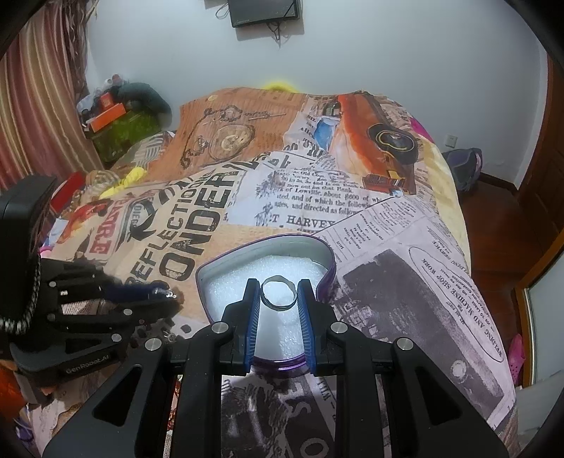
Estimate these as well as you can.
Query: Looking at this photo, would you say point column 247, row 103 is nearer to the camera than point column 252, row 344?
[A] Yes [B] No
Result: B
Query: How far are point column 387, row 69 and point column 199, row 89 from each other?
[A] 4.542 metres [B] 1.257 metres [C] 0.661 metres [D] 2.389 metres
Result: B
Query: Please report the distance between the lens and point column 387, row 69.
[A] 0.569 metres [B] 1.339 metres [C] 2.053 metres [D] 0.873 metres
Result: D
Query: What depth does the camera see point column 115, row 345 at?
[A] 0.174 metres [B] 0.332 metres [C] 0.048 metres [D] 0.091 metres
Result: D
